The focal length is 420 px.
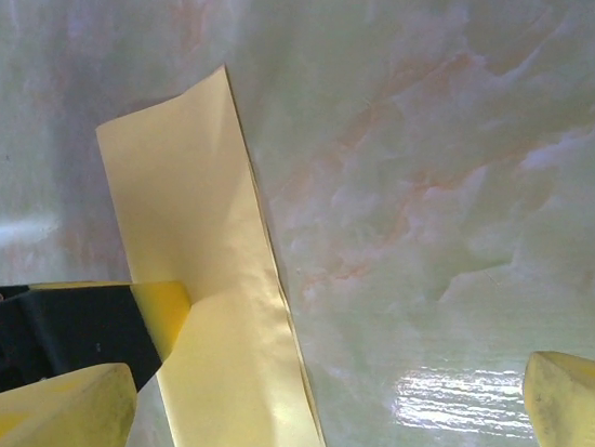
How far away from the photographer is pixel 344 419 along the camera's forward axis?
0.170m

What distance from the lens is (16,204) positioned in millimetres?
382

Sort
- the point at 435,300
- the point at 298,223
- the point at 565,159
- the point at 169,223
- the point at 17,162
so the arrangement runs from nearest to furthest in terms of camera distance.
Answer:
the point at 565,159, the point at 435,300, the point at 298,223, the point at 169,223, the point at 17,162

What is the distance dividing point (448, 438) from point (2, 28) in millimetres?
413

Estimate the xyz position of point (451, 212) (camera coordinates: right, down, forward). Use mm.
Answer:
(48, -3, 127)

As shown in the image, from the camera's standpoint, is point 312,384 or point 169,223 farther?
point 169,223

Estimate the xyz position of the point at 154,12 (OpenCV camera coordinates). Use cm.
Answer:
(-7.1, -10.4, 20.8)

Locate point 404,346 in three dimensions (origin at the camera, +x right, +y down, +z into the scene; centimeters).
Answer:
(3.7, 4.3, 14.7)

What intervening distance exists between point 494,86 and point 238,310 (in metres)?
0.145

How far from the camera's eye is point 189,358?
0.238 m

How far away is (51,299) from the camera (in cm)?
15.7

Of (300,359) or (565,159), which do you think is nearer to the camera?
(565,159)

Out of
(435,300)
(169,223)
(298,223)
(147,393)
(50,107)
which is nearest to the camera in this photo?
(435,300)

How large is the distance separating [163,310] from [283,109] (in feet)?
0.331

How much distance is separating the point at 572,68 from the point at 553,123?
0.55 inches

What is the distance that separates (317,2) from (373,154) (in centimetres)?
5.8

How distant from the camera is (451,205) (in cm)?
12.7

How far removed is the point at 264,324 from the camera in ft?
0.632

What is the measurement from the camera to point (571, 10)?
99 millimetres

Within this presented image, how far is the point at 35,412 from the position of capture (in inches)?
2.88

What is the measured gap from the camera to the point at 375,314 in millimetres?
152
